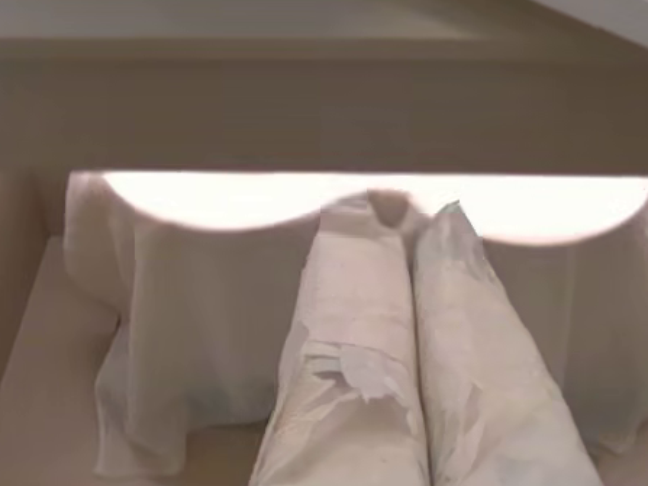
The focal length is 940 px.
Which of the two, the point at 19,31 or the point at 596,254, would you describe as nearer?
the point at 19,31

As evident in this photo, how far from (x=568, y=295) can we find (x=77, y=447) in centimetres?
49.4

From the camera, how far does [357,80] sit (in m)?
0.543

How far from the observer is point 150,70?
54.3 centimetres

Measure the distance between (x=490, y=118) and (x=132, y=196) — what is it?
36.0 cm

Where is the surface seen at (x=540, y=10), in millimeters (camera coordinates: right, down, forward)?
(119, -128, 535)

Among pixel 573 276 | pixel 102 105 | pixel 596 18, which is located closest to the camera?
pixel 596 18

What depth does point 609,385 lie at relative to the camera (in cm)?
85.7

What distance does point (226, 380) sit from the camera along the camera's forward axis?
87.8 centimetres

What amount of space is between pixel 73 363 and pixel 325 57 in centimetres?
57.6

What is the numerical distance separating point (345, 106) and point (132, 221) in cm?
31.4

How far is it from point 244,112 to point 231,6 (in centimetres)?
6.0

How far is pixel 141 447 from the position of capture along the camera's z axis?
901mm

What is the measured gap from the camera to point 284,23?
20.99 inches

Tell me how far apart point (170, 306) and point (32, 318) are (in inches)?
10.64

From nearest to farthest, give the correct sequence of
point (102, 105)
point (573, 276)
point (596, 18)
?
point (596, 18) → point (102, 105) → point (573, 276)

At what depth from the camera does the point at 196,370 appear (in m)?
0.871

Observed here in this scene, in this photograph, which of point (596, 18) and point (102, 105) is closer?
point (596, 18)

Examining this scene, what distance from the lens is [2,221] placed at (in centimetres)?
97.4

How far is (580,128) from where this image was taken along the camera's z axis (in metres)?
0.564

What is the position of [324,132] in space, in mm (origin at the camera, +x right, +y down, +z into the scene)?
(-1, -65, 572)

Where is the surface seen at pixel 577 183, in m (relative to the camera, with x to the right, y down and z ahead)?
(0.211, -0.048, 0.794)

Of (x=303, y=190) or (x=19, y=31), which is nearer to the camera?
(x=19, y=31)
